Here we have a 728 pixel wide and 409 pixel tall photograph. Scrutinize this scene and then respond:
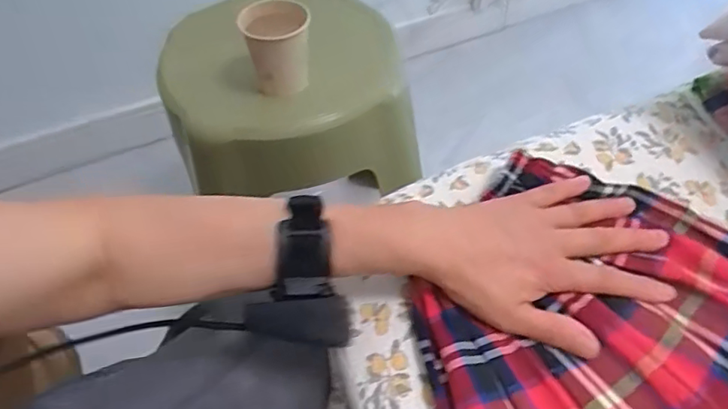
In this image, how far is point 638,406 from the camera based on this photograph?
1.160 ft

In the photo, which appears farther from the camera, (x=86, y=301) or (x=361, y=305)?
(x=361, y=305)

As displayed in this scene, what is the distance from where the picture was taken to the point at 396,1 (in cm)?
125.6

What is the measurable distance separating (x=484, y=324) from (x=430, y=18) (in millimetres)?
1085

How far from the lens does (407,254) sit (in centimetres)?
36.4

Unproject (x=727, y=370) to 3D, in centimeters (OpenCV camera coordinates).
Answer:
(23.2, 10.6, 36.4)

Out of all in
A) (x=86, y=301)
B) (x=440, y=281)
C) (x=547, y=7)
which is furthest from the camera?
(x=547, y=7)

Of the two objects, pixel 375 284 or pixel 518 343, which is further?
pixel 375 284

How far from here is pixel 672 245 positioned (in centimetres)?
41.9

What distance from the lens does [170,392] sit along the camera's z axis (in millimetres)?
420

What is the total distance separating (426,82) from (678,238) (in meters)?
0.999

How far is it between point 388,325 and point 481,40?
1187 millimetres

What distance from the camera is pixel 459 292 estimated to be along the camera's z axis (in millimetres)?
371

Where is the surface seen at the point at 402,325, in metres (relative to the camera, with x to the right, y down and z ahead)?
(0.027, 0.087, 0.399)

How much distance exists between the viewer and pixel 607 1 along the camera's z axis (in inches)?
59.56

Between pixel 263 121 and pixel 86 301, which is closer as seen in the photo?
pixel 86 301

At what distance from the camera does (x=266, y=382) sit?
0.436 m

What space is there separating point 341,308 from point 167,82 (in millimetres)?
324

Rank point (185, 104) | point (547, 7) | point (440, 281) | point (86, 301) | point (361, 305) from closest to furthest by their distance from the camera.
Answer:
point (86, 301), point (440, 281), point (361, 305), point (185, 104), point (547, 7)

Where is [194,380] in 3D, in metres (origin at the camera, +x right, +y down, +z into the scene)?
(-0.133, 0.137, 0.426)

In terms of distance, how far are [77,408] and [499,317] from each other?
33.4 cm

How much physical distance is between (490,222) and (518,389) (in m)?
0.113

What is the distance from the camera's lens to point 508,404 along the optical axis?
342 mm
